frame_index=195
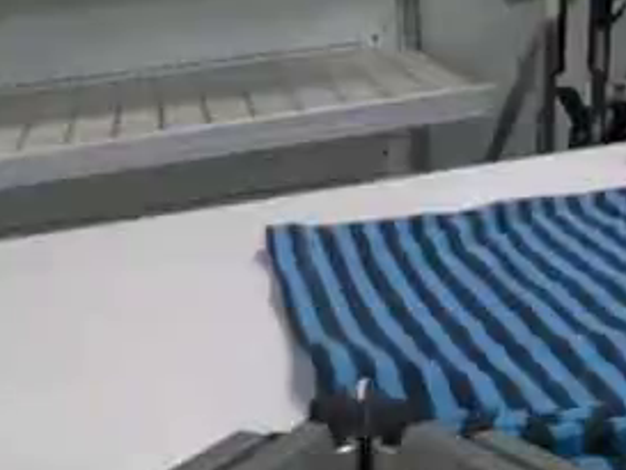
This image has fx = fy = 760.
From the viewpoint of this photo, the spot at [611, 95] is one hundred nine centimetres away.
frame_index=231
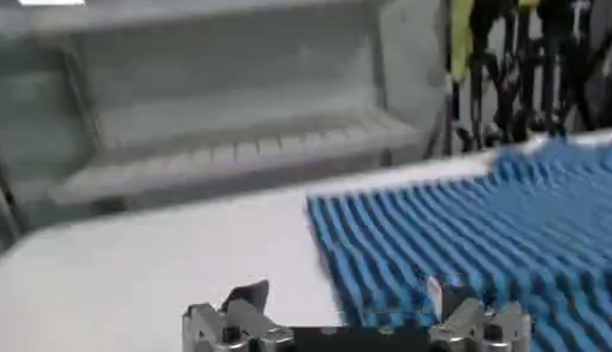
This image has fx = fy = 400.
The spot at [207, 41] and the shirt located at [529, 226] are one hundred nine centimetres apart.
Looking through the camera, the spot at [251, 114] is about one hundred thirty centimetres away.
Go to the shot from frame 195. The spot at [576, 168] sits fifty centimetres from the camera.
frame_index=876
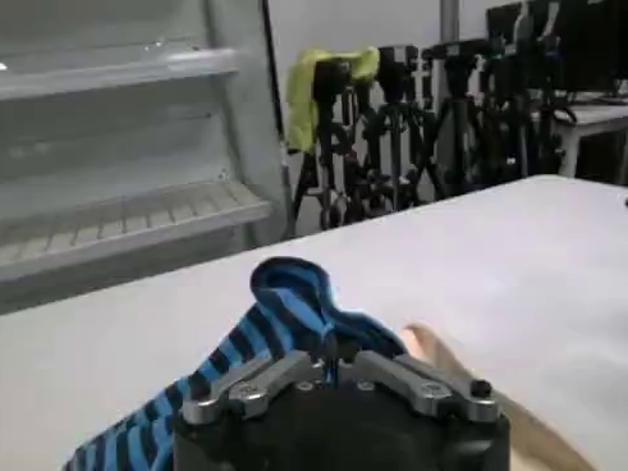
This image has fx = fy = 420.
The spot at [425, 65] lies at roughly one hundred fifty-six centimetres from the camera.
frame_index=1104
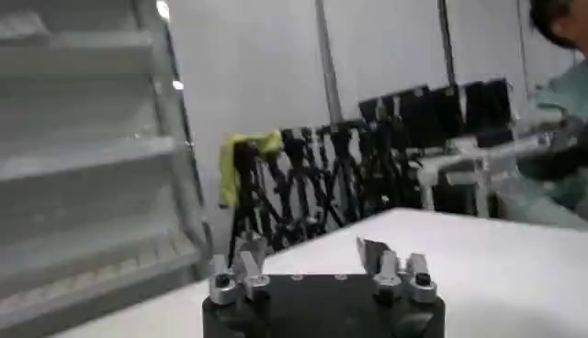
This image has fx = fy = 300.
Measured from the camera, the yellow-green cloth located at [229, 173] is one hundred twenty centimetres away.
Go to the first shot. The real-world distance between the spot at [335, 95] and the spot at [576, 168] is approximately fifty-four centimetres.
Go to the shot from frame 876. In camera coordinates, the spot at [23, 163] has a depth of one hundred fifteen centimetres.
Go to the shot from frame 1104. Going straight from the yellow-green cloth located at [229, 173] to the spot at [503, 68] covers three hundred centimetres.
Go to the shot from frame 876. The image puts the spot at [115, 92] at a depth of one hundred twenty centimetres.
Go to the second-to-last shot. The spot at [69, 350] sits forty-four centimetres from the camera.
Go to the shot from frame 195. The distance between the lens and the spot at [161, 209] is one hundred twenty-eight centimetres.
